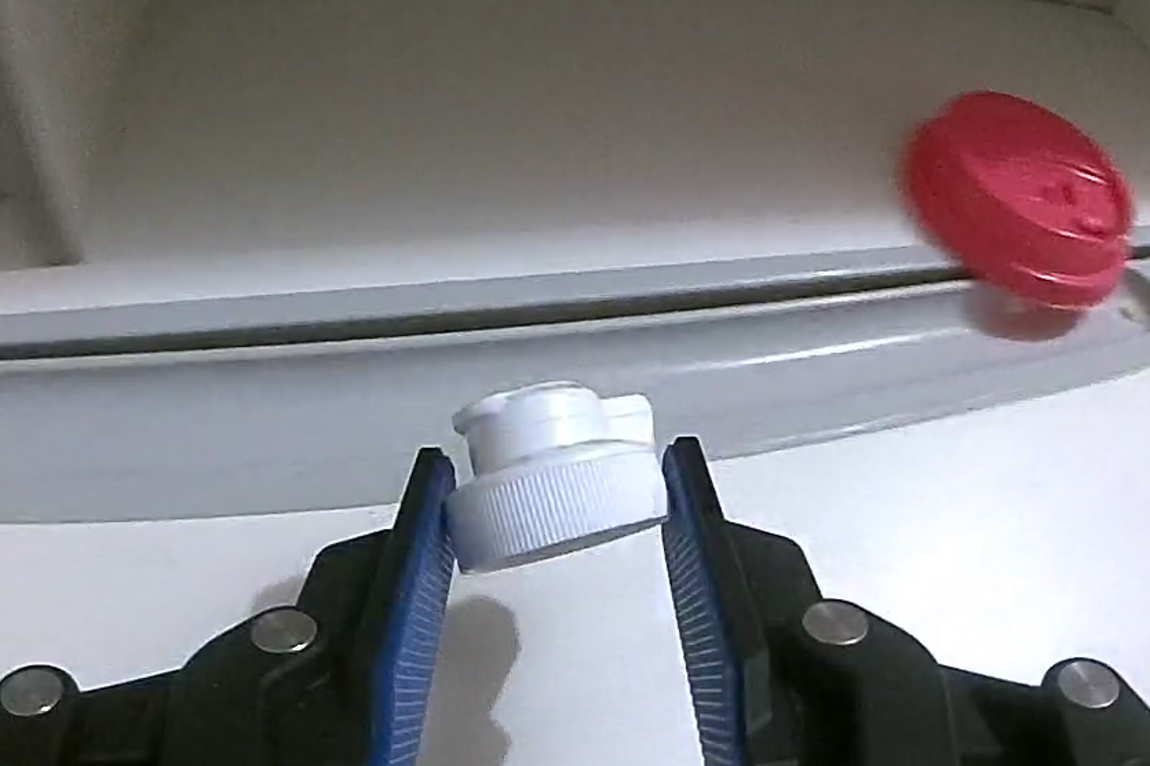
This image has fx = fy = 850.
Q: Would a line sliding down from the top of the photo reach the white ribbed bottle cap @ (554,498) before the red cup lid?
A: no
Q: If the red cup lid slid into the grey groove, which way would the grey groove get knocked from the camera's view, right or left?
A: left
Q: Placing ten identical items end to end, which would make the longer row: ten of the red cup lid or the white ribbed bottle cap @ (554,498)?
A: the red cup lid
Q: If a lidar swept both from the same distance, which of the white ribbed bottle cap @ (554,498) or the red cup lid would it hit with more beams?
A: the red cup lid
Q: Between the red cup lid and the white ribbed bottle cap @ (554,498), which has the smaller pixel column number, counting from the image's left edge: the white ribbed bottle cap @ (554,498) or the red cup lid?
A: the white ribbed bottle cap
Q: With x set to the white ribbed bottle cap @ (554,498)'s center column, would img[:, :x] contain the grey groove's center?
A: yes
